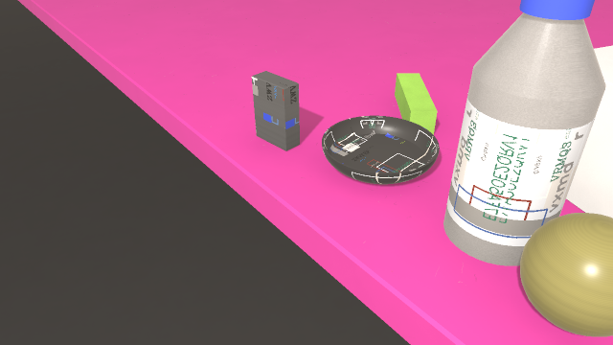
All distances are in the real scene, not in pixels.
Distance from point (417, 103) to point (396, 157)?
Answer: 0.065 meters
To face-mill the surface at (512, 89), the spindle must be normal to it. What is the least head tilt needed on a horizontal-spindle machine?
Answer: 30 deg
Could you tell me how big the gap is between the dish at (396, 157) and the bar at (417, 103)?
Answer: 0.006 meters
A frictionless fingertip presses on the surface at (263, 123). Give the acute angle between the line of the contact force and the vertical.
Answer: 90 deg
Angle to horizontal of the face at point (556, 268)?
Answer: 63 deg
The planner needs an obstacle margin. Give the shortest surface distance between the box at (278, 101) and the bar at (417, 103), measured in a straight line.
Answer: 0.091 meters
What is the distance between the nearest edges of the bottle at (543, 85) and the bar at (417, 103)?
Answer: 0.091 meters
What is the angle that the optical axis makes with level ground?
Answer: 33 deg
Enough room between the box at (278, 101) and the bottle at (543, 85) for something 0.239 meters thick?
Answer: No
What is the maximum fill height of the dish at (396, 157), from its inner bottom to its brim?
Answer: 0.013 meters
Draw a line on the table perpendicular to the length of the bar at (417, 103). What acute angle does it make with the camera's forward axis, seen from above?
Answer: 89 deg
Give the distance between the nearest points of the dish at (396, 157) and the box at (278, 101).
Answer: 0.022 meters
